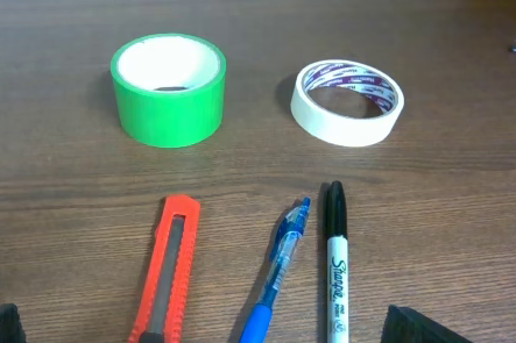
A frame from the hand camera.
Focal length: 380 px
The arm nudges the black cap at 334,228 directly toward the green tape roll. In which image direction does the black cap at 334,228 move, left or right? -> left
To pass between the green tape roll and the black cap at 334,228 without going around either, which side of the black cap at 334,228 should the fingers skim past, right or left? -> left
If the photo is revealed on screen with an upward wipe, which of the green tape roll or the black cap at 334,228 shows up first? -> the black cap
